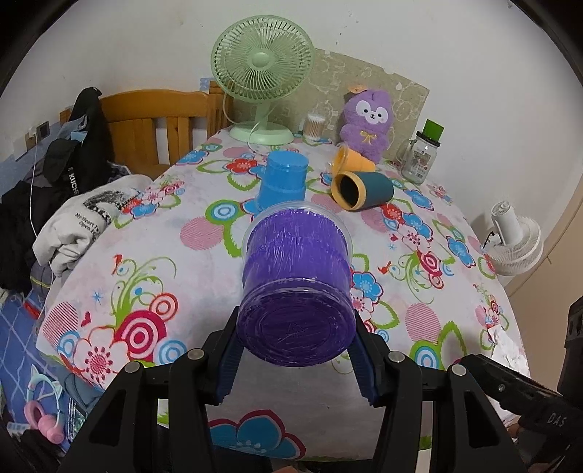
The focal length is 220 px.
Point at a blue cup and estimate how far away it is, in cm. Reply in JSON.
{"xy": [286, 170], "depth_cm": 25.9}
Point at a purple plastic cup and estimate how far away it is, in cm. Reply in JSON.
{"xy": [296, 312], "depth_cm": 8.3}
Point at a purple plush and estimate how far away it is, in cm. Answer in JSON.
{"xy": [367, 112], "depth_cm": 48.1}
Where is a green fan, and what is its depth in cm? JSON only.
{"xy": [259, 71], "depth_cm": 33.4}
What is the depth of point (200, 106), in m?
0.534
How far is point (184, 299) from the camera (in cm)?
19.6
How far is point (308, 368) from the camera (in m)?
0.175
